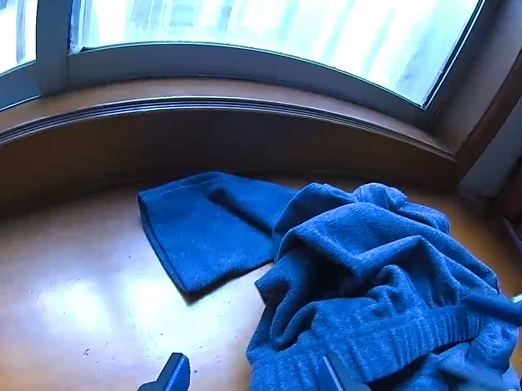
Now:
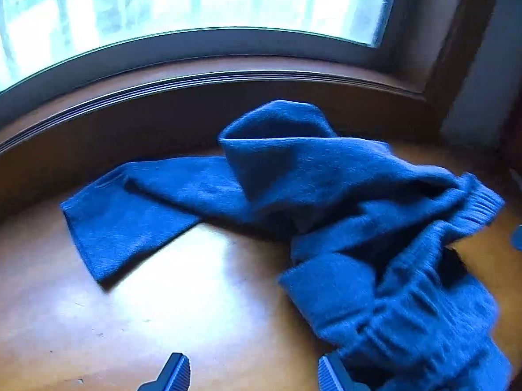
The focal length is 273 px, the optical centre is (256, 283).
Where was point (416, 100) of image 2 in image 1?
[448, 160]
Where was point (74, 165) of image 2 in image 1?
[169, 164]
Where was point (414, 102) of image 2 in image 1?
[447, 161]
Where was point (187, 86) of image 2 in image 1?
[308, 117]
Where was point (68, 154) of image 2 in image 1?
[168, 150]
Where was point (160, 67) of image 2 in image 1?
[266, 85]
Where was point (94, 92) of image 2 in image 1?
[209, 88]
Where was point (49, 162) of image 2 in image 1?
[141, 152]
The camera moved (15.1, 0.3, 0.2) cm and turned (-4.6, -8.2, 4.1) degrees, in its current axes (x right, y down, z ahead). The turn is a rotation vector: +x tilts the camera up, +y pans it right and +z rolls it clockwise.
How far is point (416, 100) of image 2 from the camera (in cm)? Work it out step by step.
In image 1: (448, 160)
Lens distortion: too large to triangulate
Estimated depth ~ 32.6 cm
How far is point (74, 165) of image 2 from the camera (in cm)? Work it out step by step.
In image 1: (169, 164)
Lens distortion: too large to triangulate
Estimated depth ~ 24.4 cm
